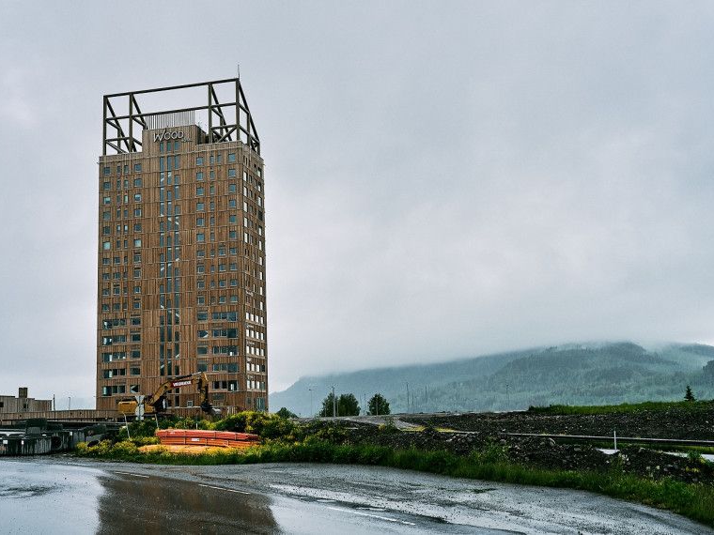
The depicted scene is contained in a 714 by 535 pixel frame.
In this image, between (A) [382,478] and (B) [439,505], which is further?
(A) [382,478]

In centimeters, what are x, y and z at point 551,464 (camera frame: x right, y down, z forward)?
(622, 633, 2463)

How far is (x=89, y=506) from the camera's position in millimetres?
18111

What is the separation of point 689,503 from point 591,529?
14.2 ft

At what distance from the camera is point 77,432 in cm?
4591

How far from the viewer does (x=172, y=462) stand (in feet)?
109

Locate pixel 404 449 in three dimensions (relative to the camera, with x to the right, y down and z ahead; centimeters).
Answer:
(182, 703, 2943)

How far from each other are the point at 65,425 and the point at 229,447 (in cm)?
2928

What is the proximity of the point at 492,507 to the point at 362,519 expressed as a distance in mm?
3694

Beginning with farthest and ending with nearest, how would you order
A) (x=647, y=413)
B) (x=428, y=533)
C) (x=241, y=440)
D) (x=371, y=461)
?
(x=647, y=413), (x=241, y=440), (x=371, y=461), (x=428, y=533)

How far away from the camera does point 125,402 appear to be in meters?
74.8

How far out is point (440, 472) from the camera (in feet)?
85.2

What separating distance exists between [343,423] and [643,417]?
28.9 metres

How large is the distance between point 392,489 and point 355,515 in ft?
17.1

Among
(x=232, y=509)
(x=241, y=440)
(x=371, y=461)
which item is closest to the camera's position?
(x=232, y=509)

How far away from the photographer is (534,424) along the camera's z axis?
2469 inches

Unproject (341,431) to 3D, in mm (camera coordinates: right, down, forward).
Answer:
(-760, 7954, 36835)

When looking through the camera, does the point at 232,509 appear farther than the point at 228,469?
No

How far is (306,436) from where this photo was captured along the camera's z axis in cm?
3731

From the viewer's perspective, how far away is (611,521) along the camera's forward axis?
53.3ft

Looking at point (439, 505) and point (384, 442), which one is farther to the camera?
point (384, 442)

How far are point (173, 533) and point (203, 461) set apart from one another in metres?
18.8

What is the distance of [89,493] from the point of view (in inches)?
814
